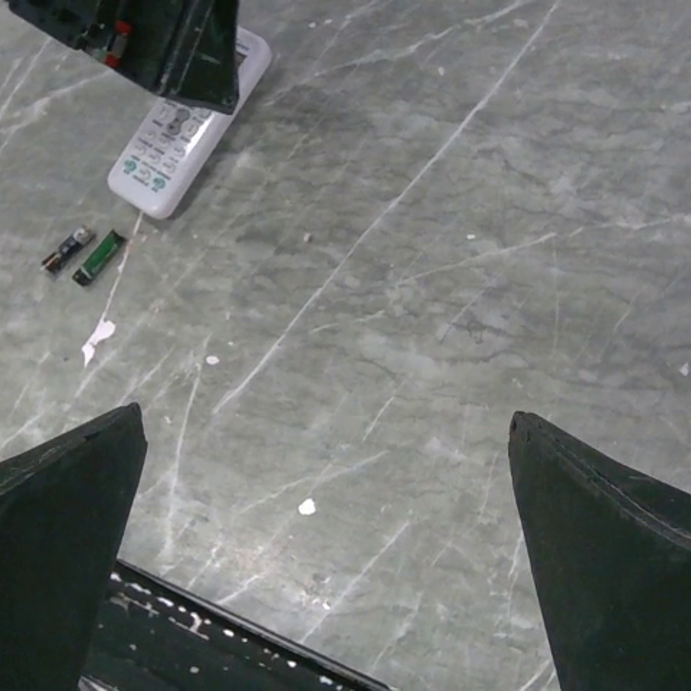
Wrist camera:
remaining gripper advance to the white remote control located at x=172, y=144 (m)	0.264
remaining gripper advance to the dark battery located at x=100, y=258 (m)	0.222
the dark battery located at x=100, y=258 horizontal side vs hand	left
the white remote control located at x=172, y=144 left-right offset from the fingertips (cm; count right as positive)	-10.5
